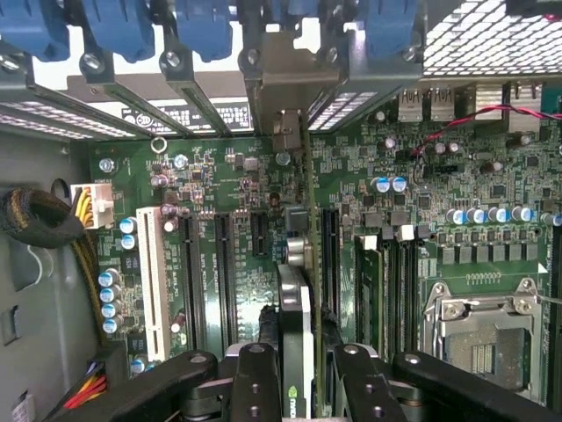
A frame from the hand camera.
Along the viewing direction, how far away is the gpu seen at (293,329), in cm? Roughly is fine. 13 cm
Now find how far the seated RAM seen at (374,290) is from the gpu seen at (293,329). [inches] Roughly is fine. 3 in
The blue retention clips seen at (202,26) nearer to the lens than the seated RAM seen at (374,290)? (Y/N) Y
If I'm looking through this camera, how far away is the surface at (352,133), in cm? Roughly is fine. 20 cm
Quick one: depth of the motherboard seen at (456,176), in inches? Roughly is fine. 8 in
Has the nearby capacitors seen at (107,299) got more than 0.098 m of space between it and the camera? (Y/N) Y
